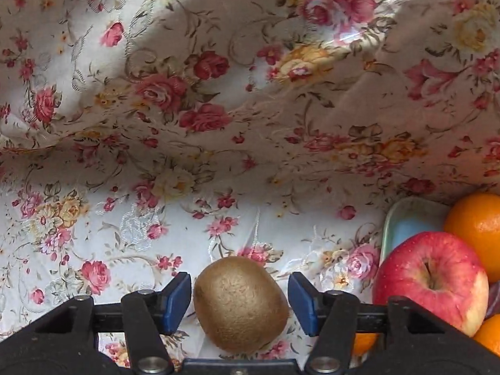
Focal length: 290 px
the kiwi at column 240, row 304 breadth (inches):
2.0
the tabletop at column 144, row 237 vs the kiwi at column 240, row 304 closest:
kiwi
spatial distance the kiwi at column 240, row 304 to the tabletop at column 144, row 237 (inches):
3.5
